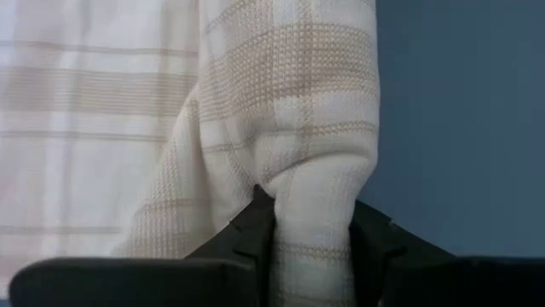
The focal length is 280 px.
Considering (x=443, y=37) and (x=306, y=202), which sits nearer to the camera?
(x=306, y=202)

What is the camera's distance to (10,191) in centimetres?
12.1

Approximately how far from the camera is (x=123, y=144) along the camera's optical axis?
0.127m

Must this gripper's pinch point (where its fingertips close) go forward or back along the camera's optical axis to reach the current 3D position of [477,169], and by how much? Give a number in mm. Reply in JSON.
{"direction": "forward", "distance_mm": 27}

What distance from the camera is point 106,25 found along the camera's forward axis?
0.431 ft

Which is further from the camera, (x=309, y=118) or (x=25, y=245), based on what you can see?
(x=25, y=245)

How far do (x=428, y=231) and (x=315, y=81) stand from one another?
95 mm

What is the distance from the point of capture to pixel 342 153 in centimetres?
8.5

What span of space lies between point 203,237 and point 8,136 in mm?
100

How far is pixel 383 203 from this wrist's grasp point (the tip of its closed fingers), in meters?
0.045

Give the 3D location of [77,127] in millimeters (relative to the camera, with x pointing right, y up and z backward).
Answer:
(-91, 14, -126)

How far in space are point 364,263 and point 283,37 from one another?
69mm

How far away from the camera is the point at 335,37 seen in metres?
0.085

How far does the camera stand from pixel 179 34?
13.4 cm

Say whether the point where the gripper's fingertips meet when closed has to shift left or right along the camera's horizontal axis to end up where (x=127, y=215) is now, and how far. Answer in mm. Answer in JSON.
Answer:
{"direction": "left", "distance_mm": 76}

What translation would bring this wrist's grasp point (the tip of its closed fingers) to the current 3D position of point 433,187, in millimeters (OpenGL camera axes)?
(67, 4, -23)

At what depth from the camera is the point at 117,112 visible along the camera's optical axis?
0.129 meters

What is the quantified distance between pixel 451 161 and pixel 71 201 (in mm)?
180

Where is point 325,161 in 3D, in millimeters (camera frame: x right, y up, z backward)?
(15, -1, -84)

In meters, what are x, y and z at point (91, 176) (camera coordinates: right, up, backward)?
(-0.084, -0.009, -0.125)

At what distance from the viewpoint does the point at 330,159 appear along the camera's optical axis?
84 millimetres

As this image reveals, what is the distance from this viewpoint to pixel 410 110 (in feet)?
0.443

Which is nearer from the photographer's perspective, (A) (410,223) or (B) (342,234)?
(B) (342,234)

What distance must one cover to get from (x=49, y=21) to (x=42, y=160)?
0.213 ft

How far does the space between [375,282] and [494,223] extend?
11.0 cm
